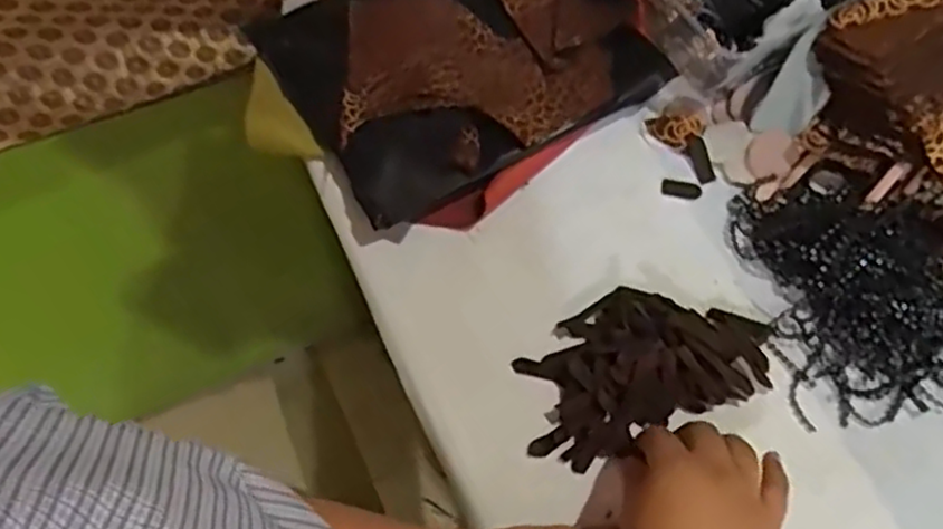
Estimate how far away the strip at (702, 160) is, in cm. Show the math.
Opposite edges: (691, 136), (707, 183)
True size ~ 3.5 cm
Size in the image = sqrt((707 - 691)**2 + (183 - 136)**2) = 50 px
Focal length ~ 780 px
Depth = focal length * true size / size in the image = 780 * 3.5 / 50 = 54.6 cm
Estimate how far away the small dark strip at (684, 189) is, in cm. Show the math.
Opposite edges: (660, 185), (701, 194)
True size ~ 3.0 cm
Size in the image = sqrt((701 - 660)**2 + (194 - 185)**2) = 42 px
Depth = focal length * true size / size in the image = 780 * 3.0 / 42 = 55.7 cm
